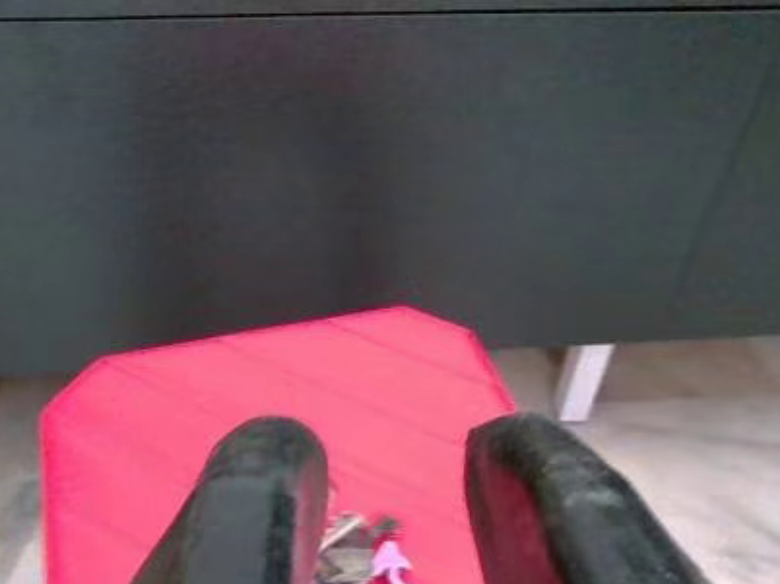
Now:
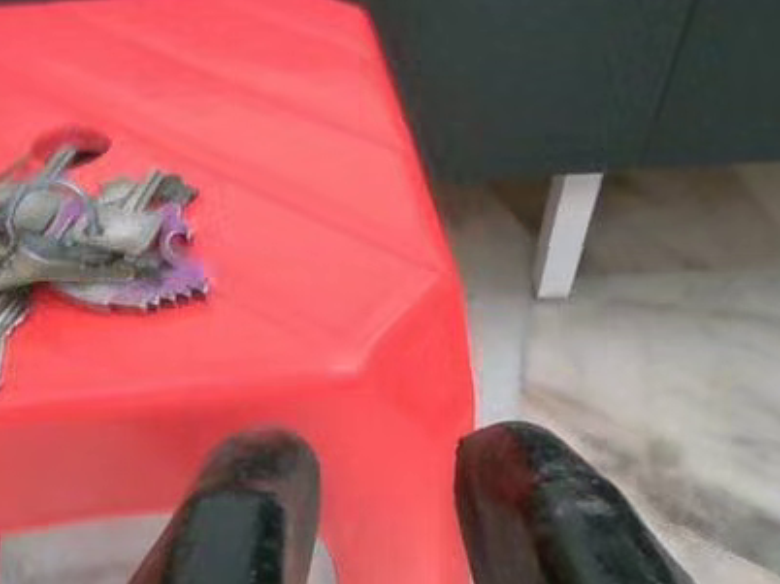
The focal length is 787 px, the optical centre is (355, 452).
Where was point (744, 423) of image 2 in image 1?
[736, 537]
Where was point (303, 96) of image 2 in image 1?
[454, 368]
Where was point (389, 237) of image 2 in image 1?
hidden
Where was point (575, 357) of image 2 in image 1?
hidden
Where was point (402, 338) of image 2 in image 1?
hidden
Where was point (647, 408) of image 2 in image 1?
hidden
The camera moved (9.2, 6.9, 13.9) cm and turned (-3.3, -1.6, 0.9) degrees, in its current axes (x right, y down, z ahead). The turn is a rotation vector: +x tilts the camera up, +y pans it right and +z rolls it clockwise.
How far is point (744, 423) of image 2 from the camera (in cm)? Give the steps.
Same point in image 1: (736, 537)
Lens distortion: small
With the camera's turn undone = (736, 537) rotated by (3.3, 1.6, -0.9) degrees = (763, 486)
Disparity in y = 486 - 423 = 63 px
Pixels from centre = 486 - 452 = 34 px
Depth = (focal length * move down - pixels from centre * move ahead) / disparity = (787 * 6.9 - 34 * 13.9) / 63 = (5430.3 - 472.6) / 63 = 4957.7 / 63 = 78.7 cm
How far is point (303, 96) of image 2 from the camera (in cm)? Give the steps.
Same point in image 1: (454, 368)
Lens distortion: small
With the camera's turn undone = (454, 368) rotated by (3.3, 1.6, -0.9) degrees = (476, 320)
Disparity in y = 320 - 96 = 224 px
Pixels from centre = 320 - 452 = -132 px
Depth = (focal length * move down - pixels from centre * move ahead) / disparity = (787 * 6.9 - (-132) * 13.9) / 224 = (5430.3 - (-1834.8)) / 224 = 7265.1 / 224 = 32.4 cm
